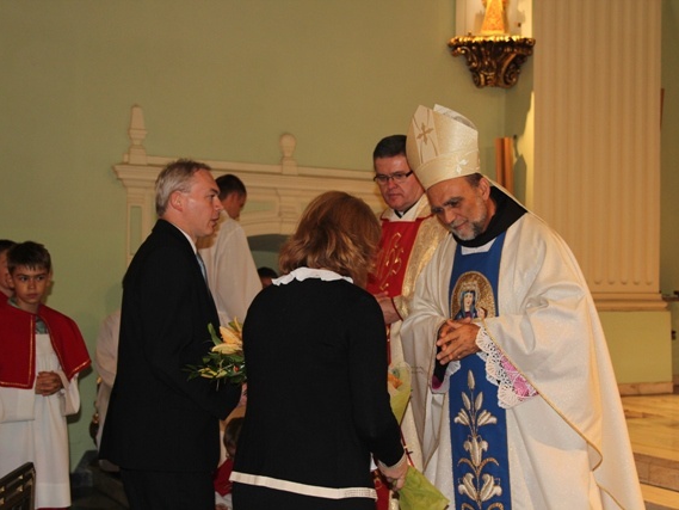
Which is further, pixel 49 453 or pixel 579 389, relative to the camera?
pixel 49 453

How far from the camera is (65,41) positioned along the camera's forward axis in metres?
7.07

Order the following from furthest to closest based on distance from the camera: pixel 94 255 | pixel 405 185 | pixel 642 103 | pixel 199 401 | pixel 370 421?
pixel 642 103 > pixel 94 255 > pixel 405 185 > pixel 199 401 > pixel 370 421

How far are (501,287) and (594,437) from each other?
1.91ft

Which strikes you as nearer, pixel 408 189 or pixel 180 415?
pixel 180 415

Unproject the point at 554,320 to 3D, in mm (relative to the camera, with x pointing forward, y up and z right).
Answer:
(3137, -209, 683)

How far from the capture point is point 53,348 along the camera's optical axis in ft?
16.0

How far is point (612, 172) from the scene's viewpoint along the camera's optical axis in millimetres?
8609

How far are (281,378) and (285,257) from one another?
12.9 inches

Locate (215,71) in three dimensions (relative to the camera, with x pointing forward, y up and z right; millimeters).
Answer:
(7595, 1417, -957)

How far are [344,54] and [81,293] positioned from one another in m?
2.90

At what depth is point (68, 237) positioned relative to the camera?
278 inches

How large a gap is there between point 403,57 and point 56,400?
4.70 meters

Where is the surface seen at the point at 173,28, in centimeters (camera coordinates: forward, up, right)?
(744, 171, -125)

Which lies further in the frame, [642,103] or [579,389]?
[642,103]

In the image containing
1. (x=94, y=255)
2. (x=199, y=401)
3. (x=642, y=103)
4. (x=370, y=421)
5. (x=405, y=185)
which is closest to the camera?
(x=370, y=421)

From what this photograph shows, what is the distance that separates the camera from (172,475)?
303cm

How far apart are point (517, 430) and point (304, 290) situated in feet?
3.79

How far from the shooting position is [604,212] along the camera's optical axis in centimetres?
859

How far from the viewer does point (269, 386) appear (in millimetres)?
2513

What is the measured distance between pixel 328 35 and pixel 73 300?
298cm

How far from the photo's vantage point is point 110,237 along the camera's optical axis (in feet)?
23.7

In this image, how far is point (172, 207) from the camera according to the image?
3297mm
